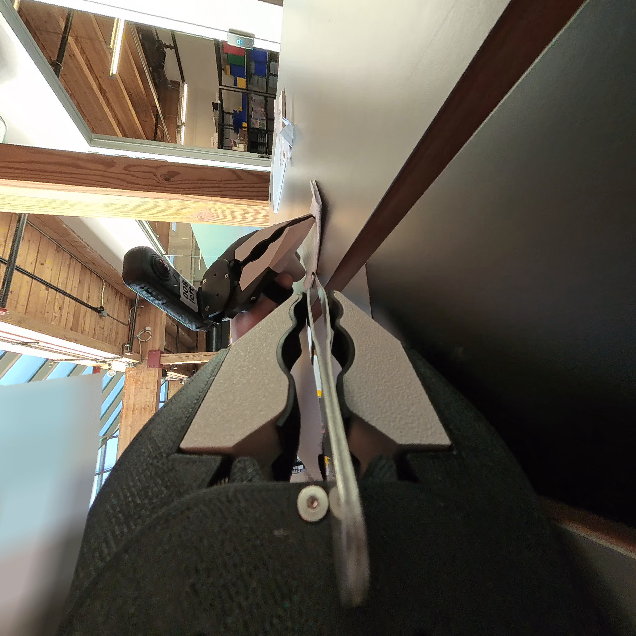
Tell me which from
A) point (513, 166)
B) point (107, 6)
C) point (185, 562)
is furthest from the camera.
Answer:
point (107, 6)

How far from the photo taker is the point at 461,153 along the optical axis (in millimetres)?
80

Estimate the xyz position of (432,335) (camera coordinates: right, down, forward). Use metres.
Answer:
(0.040, 0.006, 0.093)

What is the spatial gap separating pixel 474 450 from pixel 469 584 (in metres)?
0.028

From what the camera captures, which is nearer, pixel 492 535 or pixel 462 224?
pixel 492 535

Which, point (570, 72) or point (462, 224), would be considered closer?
point (570, 72)

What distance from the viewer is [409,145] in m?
0.106

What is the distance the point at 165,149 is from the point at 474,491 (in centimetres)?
307.6

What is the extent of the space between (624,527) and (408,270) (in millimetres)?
84

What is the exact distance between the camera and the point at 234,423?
6.9cm

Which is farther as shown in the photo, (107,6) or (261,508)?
(107,6)

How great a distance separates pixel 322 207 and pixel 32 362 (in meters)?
5.783

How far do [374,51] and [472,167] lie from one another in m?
0.110

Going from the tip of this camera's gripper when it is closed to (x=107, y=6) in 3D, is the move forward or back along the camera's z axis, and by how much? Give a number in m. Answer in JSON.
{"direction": "forward", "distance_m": 1.297}

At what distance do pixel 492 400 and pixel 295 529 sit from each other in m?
0.057

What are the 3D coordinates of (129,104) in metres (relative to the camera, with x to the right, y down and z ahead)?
(-3.335, -3.774, 4.725)

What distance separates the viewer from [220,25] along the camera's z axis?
1.560 m

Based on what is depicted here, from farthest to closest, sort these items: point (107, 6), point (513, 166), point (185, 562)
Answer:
point (107, 6), point (513, 166), point (185, 562)

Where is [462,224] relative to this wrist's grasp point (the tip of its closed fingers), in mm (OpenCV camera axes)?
(45, -15, -74)

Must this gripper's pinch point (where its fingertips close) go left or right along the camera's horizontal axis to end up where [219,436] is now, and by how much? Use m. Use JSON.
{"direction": "left", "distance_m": 0.023}

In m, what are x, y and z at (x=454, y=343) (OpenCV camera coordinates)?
(0.043, 0.008, 0.083)

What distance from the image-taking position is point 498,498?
5.4 centimetres

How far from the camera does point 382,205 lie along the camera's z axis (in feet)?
0.435

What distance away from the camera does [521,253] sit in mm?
62

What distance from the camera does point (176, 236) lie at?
469.8 cm

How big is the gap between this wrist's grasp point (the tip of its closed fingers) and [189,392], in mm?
90

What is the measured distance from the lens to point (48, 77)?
5.767 ft
